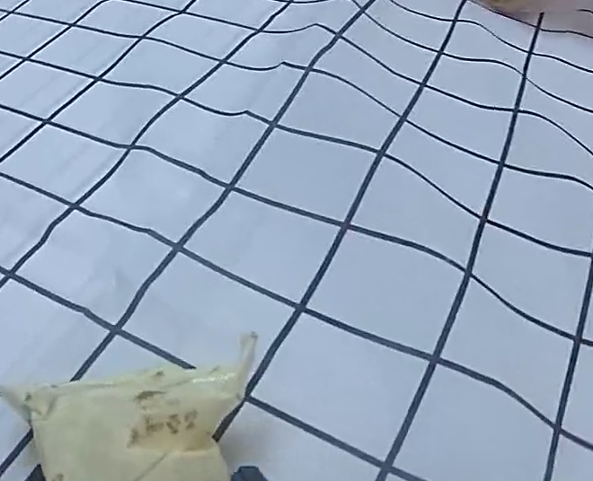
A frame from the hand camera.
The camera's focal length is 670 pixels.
> In terms of distance from the camera, by what margin does the point at (150, 6) exceed the point at (194, 398)? (Unit: inches)
8.7 inches
> In terms of distance from the camera, by what margin does the point at (261, 141) exceed the point at (317, 332)? (Unit: inches)
2.3 inches
> In terms of distance from the camera, by what margin does the point at (109, 66) exceed the point at (241, 327)? (Unit: inches)
3.9 inches
> How far is the point at (426, 228) from where the picture was taken? (Unit: inches)
9.6 inches
> what's the real distance the point at (426, 228) to the point at (241, 327)
(Unit: inches)
3.2 inches
